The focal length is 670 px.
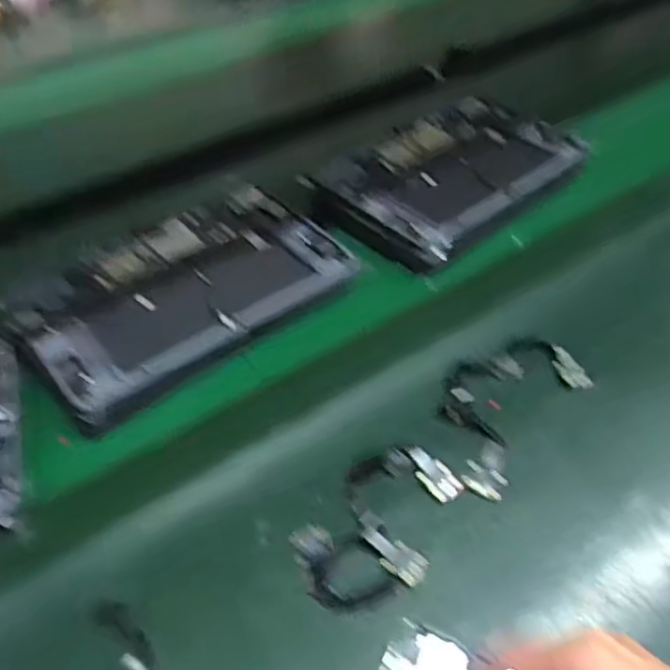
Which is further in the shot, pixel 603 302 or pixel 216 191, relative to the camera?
pixel 603 302

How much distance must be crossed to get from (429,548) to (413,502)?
1.24 inches

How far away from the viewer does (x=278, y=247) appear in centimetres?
58.2

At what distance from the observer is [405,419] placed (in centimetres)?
48.2

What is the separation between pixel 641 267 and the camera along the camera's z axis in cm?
79.0

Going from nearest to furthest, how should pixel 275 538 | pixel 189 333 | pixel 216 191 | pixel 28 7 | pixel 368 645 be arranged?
pixel 368 645 < pixel 275 538 < pixel 189 333 < pixel 216 191 < pixel 28 7

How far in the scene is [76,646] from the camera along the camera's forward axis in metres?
0.366

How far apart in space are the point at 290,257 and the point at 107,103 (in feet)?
1.601

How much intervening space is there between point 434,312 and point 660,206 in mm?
372

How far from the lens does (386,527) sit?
0.419 m

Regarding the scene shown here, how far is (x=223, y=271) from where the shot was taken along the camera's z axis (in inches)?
21.97

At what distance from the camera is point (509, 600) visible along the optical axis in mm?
399

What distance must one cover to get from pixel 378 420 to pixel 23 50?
2.881 ft

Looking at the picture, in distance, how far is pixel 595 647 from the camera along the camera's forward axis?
0.283 m

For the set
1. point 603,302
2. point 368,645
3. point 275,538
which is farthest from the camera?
point 603,302

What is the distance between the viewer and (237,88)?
89.3 centimetres

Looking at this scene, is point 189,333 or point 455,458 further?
point 189,333

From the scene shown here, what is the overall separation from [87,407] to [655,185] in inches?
25.29

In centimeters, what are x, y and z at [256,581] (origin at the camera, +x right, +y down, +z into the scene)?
(-4.6, 14.5, 39.4)

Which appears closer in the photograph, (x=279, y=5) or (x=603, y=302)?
(x=603, y=302)

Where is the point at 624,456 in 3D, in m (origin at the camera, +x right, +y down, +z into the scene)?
(0.194, 0.082, 0.449)

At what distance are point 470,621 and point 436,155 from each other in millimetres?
449

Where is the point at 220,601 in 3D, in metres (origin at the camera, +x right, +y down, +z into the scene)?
(-0.066, 0.154, 0.385)
